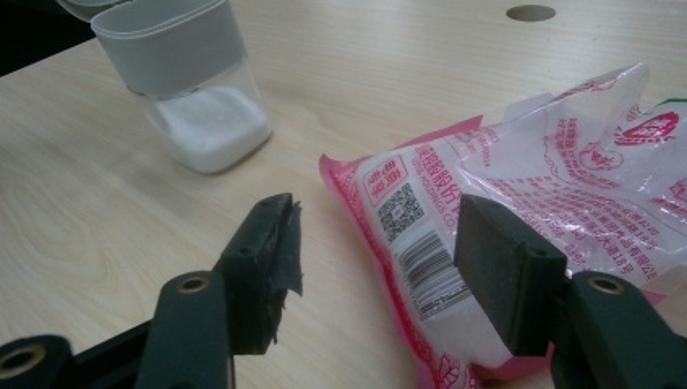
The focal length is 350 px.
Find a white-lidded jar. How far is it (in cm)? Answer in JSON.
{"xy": [170, 39], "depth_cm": 19.2}
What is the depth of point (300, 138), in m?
0.280
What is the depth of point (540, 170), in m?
0.151
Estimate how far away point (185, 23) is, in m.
0.192
